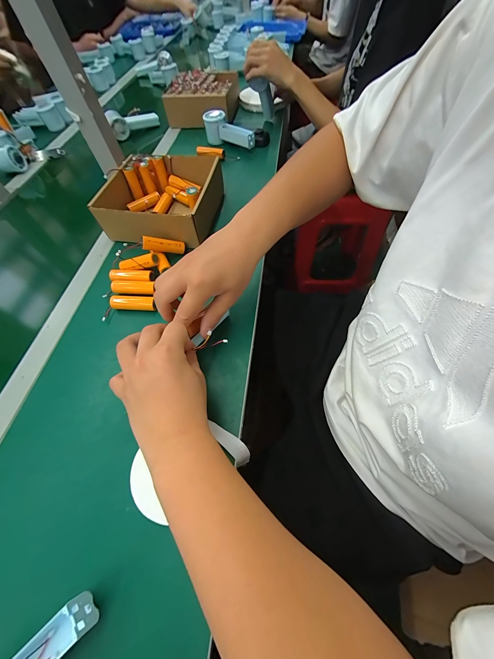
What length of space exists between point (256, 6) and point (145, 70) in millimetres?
941

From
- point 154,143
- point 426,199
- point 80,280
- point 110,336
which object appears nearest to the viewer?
point 426,199

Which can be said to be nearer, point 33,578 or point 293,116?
point 33,578

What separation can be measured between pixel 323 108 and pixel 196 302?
668mm

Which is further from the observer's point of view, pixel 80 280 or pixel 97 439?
pixel 80 280

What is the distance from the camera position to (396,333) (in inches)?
11.74

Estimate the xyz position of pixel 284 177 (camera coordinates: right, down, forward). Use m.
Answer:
(0.052, -0.211, 0.343)

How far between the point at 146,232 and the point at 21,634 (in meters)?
0.510

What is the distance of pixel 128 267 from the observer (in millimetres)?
423

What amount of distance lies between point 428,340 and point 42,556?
1.556 feet

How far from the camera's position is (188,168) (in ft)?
1.746

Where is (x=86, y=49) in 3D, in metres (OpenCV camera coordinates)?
(-0.739, -1.286, 1.131)

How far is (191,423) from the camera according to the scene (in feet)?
0.711

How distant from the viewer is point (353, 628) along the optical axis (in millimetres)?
140

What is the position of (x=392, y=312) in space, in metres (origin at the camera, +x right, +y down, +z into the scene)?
(0.177, -0.020, 0.299)

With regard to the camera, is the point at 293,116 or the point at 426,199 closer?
the point at 426,199

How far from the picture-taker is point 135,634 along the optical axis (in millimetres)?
225

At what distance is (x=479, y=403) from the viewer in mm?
196

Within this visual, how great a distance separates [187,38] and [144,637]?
210.7 centimetres

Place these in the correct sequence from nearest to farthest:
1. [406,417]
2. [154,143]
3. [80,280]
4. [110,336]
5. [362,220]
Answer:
[406,417] < [110,336] < [80,280] < [154,143] < [362,220]

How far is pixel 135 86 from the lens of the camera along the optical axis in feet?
3.341

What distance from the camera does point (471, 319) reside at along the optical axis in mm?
214

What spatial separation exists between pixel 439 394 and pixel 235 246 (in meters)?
0.263
